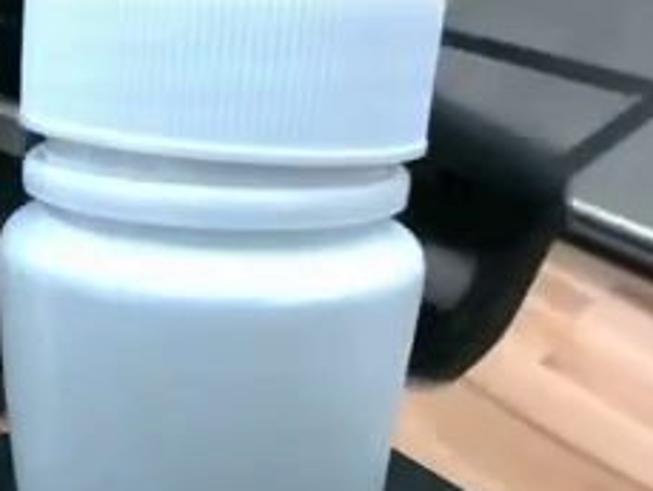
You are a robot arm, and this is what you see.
Q1. Say the depth of the surface at (420,178).
A1. It's 0.190m away.

Q2. Say the depth of the surface at (377,478).
A2. It's 0.083m away.

Q3. Say the depth of the surface at (252,1).
A3. It's 0.065m away.

